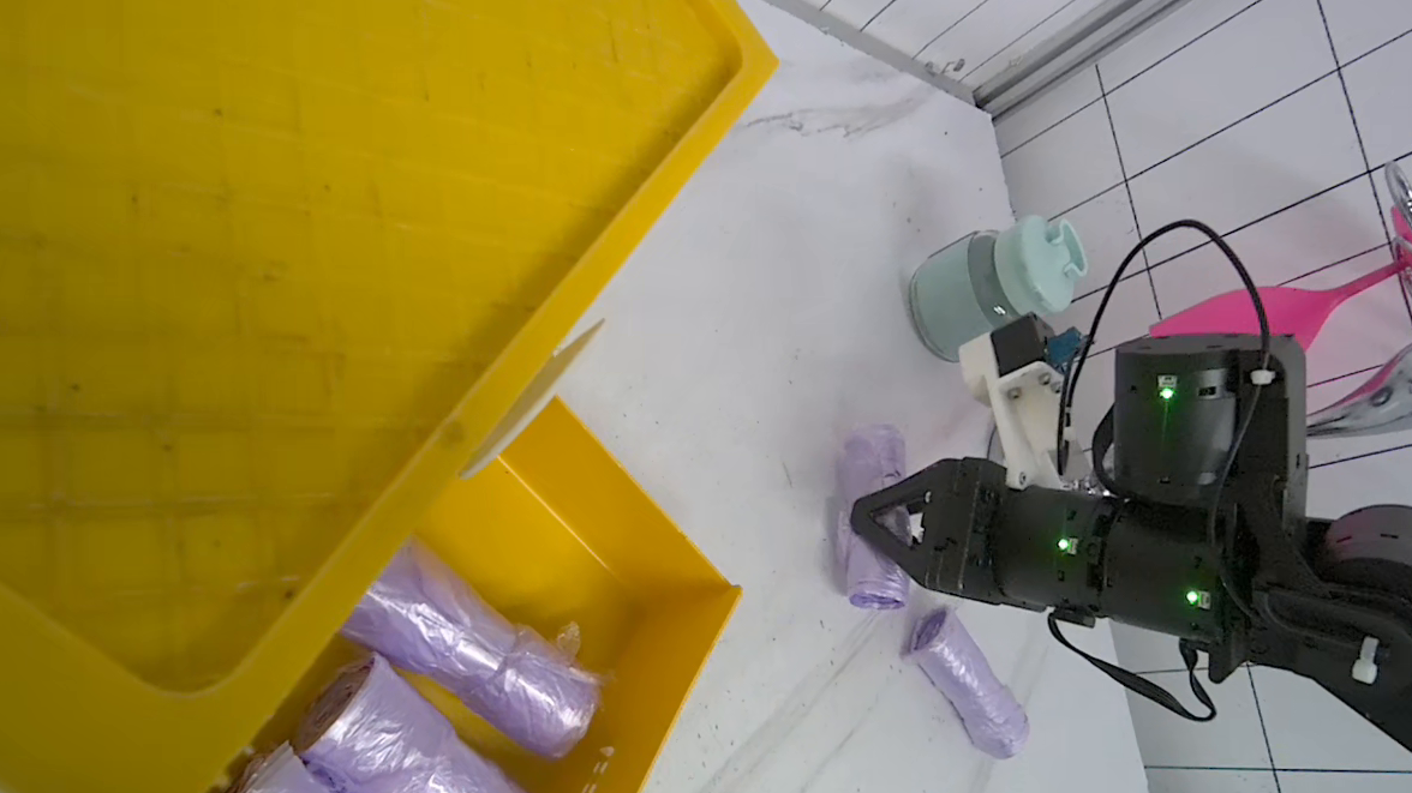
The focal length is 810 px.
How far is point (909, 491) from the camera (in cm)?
44.7
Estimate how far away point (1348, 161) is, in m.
0.605
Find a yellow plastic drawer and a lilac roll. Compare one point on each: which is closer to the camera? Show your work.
Yellow plastic drawer: at (115, 127), depth ≈ 10.1 cm
Lilac roll: at (940, 647), depth ≈ 50.7 cm
Depths: 10.1 < 50.7
Closer: yellow plastic drawer
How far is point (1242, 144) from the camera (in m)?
0.655
